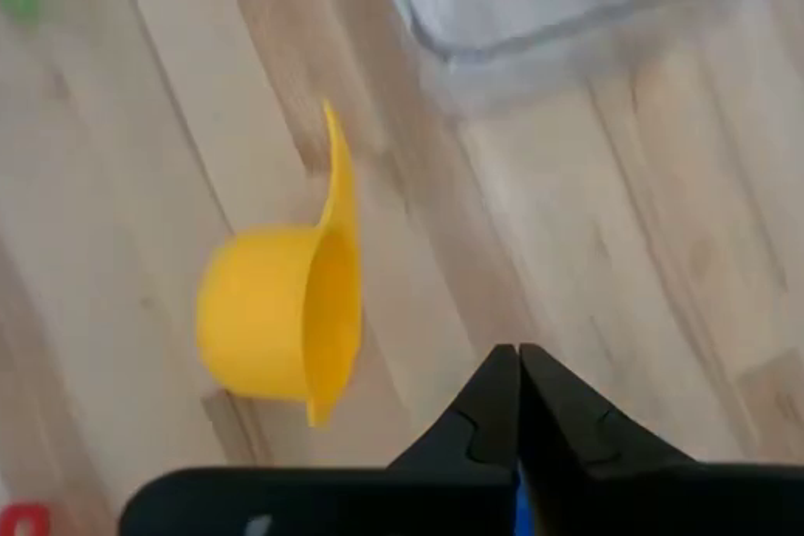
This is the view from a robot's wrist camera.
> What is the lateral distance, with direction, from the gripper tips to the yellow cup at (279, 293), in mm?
left: 71 millimeters
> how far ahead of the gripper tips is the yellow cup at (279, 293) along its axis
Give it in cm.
5.5 centimeters
